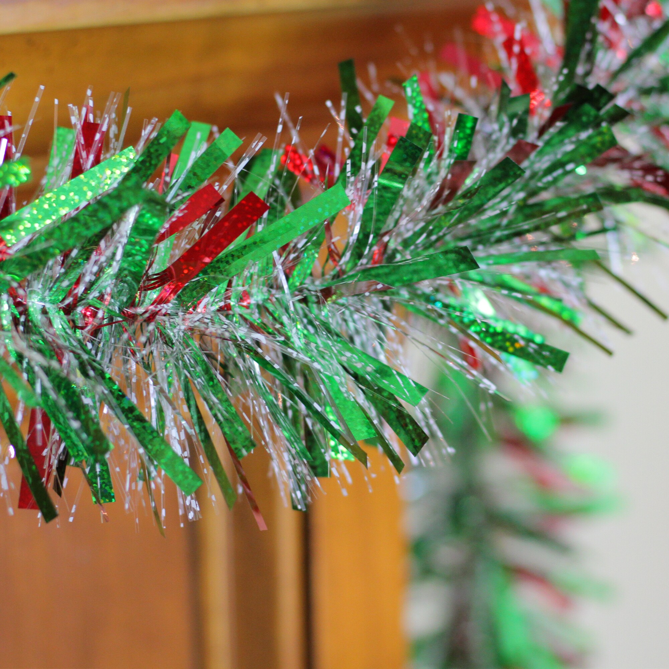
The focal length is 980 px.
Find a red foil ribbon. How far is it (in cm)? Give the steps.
Pixel: (206, 247)
Edge pixels: (152, 305), (260, 199)
Apparent size = sqrt((260 - 152)**2 + (305 - 199)**2) = 151 px
True size ~ 3.5 cm
Depth = focal length * true size / apparent size = 980 * 3.5 / 151 = 22.7 cm
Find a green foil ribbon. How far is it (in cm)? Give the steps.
Pixel: (414, 269)
Edge pixels: (325, 285), (473, 258)
Apparent size = sqrt((473 - 325)**2 + (285 - 258)**2) = 150 px
True size ~ 3.6 cm
Depth = focal length * true size / apparent size = 980 * 3.6 / 150 = 23.5 cm
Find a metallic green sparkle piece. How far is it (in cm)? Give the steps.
Pixel: (267, 241)
Edge pixels: (182, 295), (344, 192)
Apparent size = sqrt((344 - 182)**2 + (295 - 192)**2) = 192 px
True size ~ 4.5 cm
Depth = focal length * true size / apparent size = 980 * 4.5 / 192 = 23.0 cm
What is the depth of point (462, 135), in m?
0.266
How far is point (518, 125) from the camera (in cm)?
29.9
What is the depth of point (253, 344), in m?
0.239
